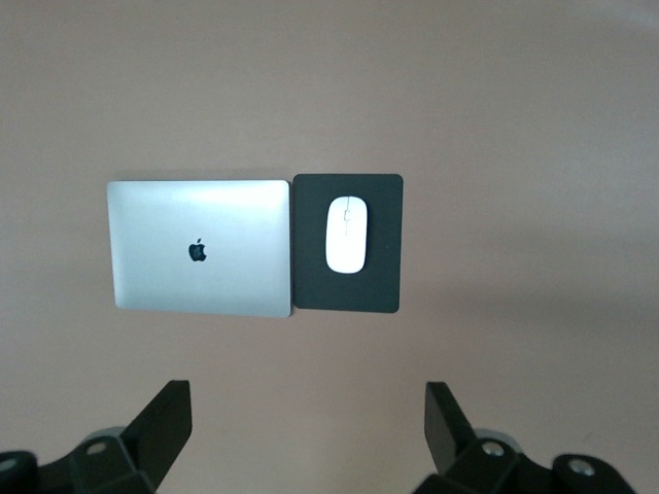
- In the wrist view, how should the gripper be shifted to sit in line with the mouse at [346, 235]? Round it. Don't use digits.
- right by one inch / up by two inches
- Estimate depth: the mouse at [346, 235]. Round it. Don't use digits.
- twenty-three inches
